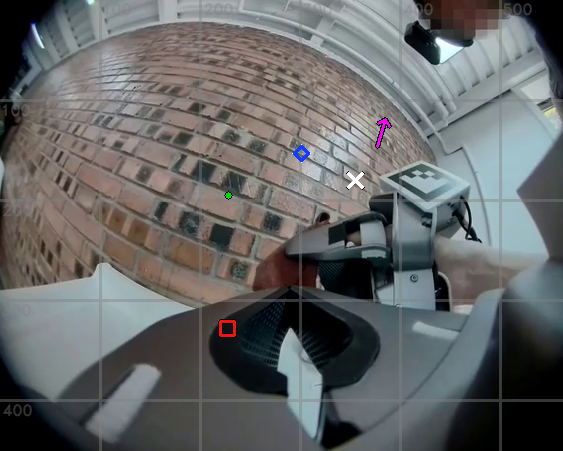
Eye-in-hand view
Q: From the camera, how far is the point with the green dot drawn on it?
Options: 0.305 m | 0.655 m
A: 0.305 m
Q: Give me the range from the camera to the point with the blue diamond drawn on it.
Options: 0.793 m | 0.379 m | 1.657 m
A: 0.379 m
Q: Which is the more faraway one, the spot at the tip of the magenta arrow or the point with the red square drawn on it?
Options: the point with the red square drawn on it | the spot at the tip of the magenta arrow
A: the spot at the tip of the magenta arrow
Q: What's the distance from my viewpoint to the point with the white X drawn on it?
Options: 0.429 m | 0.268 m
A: 0.429 m
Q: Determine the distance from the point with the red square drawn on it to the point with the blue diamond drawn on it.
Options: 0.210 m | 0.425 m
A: 0.425 m
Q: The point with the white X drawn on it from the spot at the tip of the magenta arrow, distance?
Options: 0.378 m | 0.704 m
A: 0.704 m
